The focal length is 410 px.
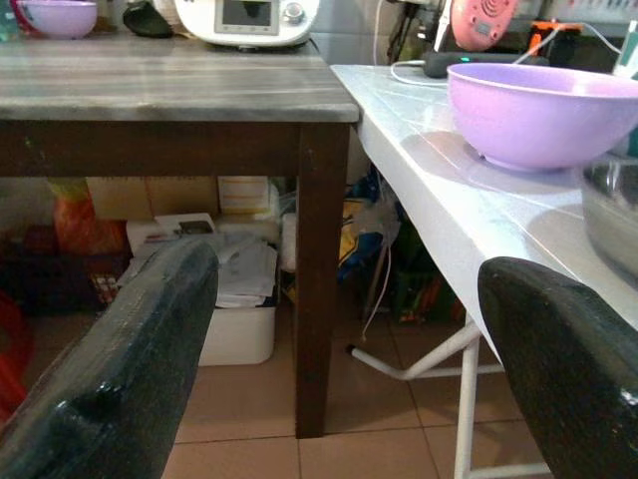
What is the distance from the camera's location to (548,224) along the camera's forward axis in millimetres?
244

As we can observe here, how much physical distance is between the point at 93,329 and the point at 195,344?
2.4cm

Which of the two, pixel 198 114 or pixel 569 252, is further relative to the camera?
pixel 198 114

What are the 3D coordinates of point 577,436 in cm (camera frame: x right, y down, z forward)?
(4.1, 3.3, 6.6)

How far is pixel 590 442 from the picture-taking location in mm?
63

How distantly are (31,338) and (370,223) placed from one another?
2.877 ft

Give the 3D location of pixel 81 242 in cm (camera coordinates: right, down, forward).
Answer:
(-62.6, 2.0, 104.6)

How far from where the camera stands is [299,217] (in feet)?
1.820

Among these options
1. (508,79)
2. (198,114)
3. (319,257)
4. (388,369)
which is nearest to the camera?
(508,79)

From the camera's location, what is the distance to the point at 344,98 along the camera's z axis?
0.499 m

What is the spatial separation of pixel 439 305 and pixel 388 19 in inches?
29.56

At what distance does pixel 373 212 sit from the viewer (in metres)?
0.867

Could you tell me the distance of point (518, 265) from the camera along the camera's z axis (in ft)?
0.305

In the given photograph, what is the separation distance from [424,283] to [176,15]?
2.776 ft

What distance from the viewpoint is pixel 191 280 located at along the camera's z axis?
81mm

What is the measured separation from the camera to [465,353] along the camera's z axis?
2.212 ft

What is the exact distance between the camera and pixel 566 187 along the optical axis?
29.2cm

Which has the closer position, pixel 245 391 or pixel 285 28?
pixel 285 28

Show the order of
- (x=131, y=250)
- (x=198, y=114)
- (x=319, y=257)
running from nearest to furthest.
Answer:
1. (x=198, y=114)
2. (x=319, y=257)
3. (x=131, y=250)

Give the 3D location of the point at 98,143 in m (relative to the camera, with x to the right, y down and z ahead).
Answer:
(-0.259, -0.106, 0.465)

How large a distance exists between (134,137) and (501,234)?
0.408m

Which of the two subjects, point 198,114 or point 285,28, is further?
point 285,28

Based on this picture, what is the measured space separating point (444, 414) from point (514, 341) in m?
0.951
